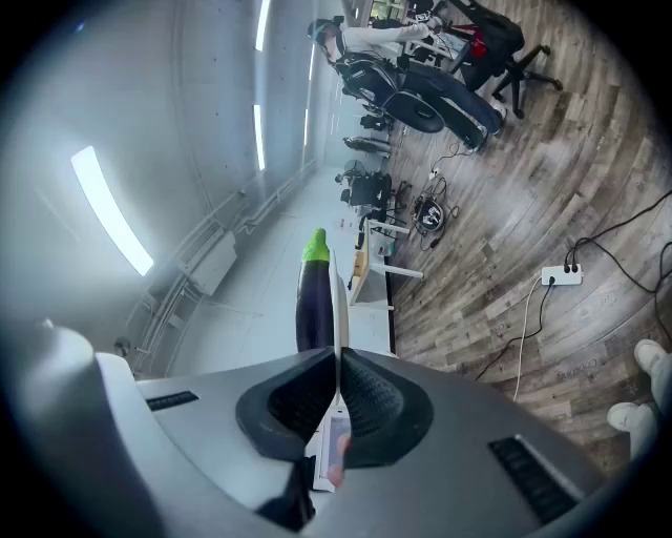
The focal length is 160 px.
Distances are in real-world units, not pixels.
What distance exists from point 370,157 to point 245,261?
17.938 ft

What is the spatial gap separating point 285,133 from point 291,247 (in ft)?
13.336

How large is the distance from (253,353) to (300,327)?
228.9 centimetres

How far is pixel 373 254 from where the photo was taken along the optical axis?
11.063 ft

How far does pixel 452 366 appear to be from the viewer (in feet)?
3.460

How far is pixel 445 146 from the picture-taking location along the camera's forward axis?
151.9 cm

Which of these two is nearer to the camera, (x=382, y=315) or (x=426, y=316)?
(x=426, y=316)

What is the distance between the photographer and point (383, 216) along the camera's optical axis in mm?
2815

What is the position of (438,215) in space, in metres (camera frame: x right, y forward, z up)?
(1.116, 1.569, 0.625)

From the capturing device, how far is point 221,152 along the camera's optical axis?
7.373 ft

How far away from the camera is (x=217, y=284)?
7.206ft

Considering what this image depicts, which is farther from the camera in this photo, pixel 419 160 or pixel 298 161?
pixel 298 161

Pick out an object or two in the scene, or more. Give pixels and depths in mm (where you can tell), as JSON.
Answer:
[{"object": "plate", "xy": [338, 316]}, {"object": "eggplant", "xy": [314, 299], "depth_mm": 145}]

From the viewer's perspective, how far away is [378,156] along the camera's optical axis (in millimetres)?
4955

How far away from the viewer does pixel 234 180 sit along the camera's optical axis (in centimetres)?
289.9

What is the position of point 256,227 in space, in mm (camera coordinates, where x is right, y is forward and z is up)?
(-1976, 3479, 1050)

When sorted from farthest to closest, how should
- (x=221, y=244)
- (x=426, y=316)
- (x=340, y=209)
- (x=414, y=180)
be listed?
(x=340, y=209) > (x=414, y=180) > (x=221, y=244) > (x=426, y=316)

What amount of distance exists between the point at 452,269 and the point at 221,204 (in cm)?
325.9
